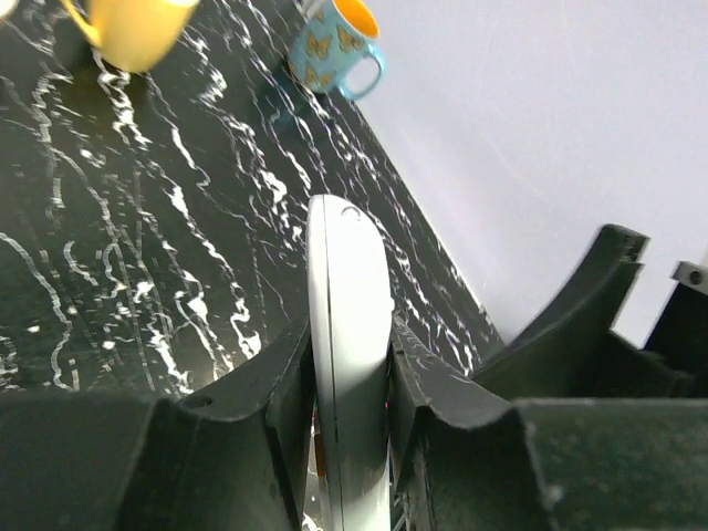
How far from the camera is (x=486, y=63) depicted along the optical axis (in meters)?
0.638

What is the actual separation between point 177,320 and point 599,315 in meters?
0.317

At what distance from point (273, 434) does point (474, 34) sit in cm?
70.8

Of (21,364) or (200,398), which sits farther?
(21,364)

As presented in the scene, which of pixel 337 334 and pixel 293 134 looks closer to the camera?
pixel 337 334

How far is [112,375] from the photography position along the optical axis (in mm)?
320

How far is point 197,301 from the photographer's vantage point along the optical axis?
38.9cm

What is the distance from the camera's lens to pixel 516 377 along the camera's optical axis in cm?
20.7

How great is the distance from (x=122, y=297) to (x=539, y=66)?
600mm

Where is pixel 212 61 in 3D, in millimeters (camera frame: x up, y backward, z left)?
(257, -529, 176)

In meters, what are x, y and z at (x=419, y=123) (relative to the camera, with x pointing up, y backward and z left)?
(0.245, -0.721, -0.107)

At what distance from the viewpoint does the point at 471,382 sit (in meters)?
0.087

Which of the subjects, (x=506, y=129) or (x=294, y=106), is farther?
(x=506, y=129)

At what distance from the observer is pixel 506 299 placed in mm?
738

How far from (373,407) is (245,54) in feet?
1.938

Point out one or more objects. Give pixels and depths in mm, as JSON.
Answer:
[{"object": "remote", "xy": [349, 288], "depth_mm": 95}]

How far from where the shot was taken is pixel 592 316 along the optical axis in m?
0.206

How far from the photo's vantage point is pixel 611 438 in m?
0.032
